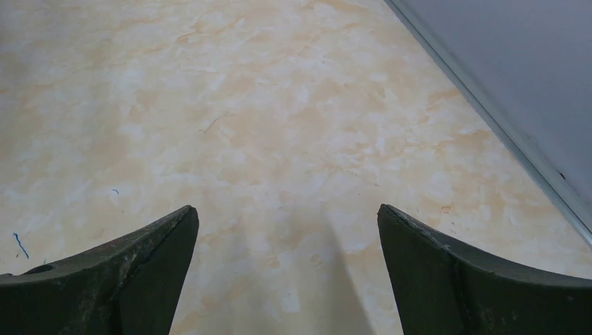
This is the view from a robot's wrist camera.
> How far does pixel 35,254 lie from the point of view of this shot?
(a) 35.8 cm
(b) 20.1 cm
(b)
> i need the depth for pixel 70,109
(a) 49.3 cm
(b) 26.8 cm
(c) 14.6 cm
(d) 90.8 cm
(b)
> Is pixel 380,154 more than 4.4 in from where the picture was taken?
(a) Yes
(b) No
(a)
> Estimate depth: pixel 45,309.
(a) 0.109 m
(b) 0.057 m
(b)
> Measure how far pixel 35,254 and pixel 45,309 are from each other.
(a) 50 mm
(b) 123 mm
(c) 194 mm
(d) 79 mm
(c)
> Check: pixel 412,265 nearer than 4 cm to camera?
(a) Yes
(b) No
(b)
